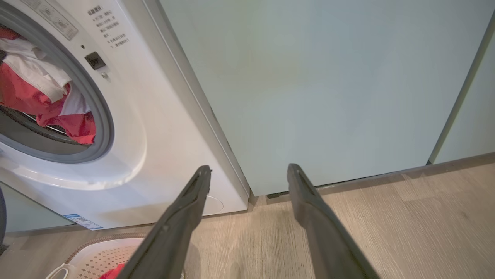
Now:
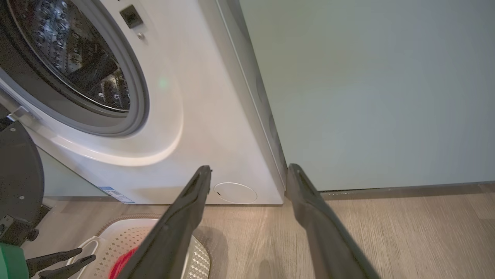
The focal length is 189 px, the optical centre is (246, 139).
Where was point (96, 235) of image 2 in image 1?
[66, 263]
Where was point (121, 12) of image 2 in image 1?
[86, 57]
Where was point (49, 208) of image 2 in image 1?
[6, 247]
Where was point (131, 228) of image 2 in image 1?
[102, 252]
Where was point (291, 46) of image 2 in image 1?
[229, 81]
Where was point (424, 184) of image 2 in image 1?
[355, 177]
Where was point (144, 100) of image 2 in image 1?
[110, 128]
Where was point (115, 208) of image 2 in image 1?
[82, 236]
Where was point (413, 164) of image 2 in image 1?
[342, 162]
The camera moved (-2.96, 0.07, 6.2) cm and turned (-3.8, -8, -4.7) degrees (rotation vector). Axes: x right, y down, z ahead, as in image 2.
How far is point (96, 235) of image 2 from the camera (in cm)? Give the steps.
In image 1: (66, 263)
Lens distortion: too large to triangulate
Depth by eye ≈ 45.5 cm
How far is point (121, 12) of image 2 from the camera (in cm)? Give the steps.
In image 1: (86, 57)
Lens distortion: too large to triangulate
Depth by eye ≈ 22.2 cm
